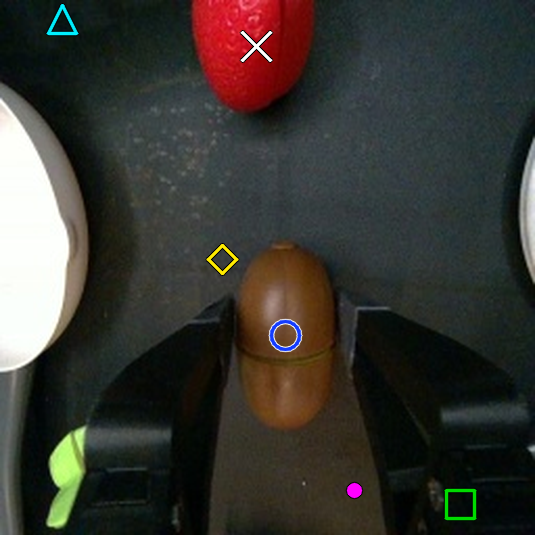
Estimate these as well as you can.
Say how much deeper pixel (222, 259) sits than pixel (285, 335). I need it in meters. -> 0.041 m
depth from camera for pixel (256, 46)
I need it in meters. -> 0.105 m
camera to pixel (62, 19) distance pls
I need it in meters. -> 0.166 m
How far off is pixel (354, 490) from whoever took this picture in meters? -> 0.168 m
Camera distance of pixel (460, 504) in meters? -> 0.065 m
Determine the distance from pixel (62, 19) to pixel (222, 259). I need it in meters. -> 0.124 m
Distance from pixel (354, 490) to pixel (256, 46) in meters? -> 0.160 m
